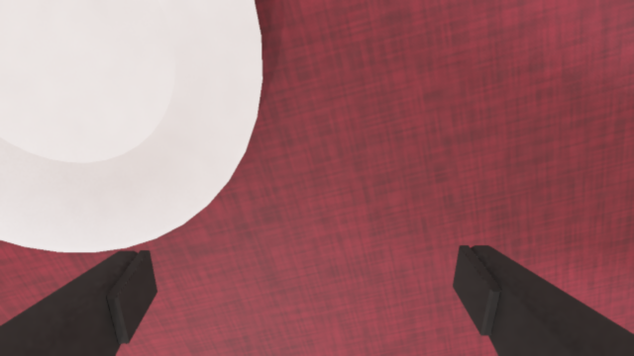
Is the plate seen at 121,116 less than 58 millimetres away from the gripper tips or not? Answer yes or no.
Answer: no
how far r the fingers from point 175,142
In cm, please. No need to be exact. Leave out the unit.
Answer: 11
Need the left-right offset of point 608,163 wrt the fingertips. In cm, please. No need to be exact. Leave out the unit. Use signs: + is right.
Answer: 15
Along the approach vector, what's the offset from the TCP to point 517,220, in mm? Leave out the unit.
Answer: 96
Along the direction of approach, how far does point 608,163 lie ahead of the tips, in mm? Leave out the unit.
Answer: 95
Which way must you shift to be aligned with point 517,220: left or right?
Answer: right
